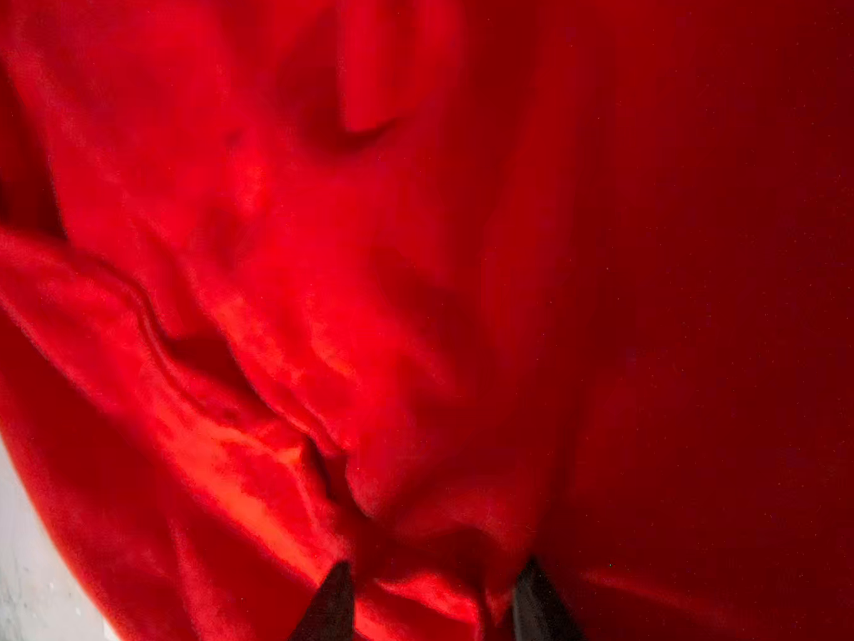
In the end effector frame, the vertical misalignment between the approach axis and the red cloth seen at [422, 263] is 0.06 m up.
